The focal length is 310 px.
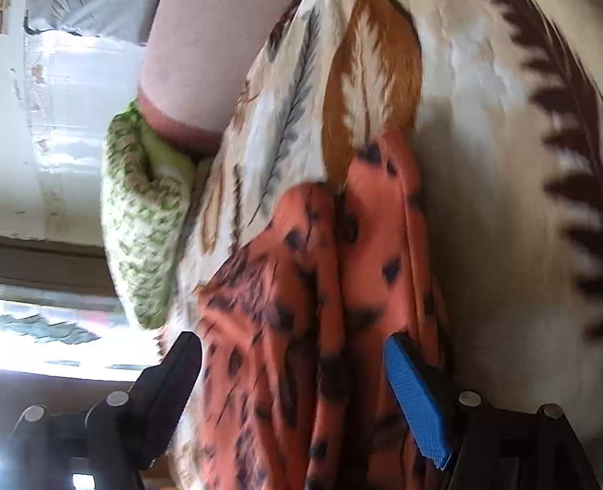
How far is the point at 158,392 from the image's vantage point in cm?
7.3

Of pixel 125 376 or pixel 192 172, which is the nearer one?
pixel 192 172

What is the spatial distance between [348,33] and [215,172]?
378 mm

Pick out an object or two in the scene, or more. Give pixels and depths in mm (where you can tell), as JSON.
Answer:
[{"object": "window", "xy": [3, 330]}, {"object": "garment", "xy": [283, 300], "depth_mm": 158}]

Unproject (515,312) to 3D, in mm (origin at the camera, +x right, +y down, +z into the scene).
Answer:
(87, 27, 103)

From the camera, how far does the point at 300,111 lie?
282 millimetres

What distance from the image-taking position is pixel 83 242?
1.189 m

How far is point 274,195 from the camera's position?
31.5 cm

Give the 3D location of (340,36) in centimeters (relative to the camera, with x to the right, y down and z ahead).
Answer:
(3.5, -17.9, 22.4)

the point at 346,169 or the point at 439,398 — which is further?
the point at 346,169

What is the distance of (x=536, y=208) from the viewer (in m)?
0.100

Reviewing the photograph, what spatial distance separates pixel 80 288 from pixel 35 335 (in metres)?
0.307

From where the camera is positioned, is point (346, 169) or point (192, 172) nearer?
point (346, 169)

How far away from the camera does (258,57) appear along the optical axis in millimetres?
411

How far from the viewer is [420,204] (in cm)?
13.5

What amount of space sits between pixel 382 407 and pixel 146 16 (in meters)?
0.697

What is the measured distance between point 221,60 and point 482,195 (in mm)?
468

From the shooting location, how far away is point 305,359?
14.7 cm
